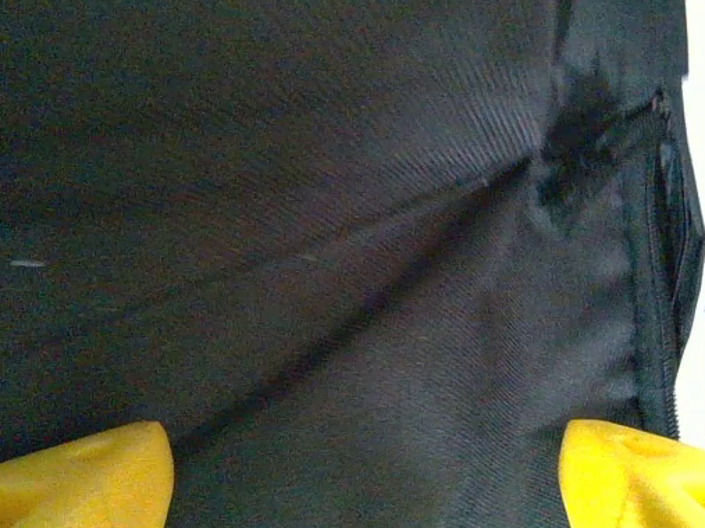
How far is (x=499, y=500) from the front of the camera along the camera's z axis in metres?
0.144

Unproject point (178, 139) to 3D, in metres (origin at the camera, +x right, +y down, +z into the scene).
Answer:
(-0.030, -0.021, 0.093)

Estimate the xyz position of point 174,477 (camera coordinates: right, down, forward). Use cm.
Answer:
(-3.1, 3.7, 9.7)

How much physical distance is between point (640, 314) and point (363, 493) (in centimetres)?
10.9

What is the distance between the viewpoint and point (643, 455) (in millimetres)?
77

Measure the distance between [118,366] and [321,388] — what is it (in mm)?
40

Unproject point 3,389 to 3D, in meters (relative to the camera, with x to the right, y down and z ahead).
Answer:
(-0.050, 0.018, 0.079)

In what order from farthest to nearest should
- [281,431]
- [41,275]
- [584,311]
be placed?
[584,311] → [281,431] → [41,275]

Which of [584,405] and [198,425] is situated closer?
[198,425]

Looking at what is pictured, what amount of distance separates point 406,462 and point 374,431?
0.041 ft

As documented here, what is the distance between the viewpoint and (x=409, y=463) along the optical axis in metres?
0.125

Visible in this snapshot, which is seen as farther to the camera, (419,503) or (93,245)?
(419,503)

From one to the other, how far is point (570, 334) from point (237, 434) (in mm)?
103

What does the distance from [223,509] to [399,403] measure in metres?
0.043

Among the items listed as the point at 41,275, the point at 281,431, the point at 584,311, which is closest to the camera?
the point at 41,275

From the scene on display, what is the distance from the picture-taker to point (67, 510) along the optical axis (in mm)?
65

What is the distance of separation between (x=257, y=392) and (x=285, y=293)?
19 millimetres

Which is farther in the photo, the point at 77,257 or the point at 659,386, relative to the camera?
the point at 659,386

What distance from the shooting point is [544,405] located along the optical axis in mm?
154

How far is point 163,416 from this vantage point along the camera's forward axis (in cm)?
9.2

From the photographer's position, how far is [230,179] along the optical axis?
98mm

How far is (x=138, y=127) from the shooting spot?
0.089 m

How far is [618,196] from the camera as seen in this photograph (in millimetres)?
165
